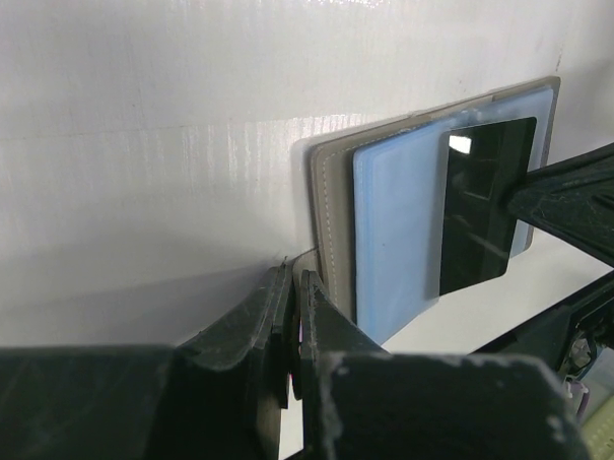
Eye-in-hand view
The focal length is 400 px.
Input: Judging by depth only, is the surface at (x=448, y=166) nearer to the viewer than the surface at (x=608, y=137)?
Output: Yes.
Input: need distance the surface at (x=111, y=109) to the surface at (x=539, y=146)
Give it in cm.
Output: 20.3 centimetres.
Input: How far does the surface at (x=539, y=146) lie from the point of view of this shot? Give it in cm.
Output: 20.7 centimetres.
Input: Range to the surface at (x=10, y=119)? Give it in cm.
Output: 8.9 centimetres.
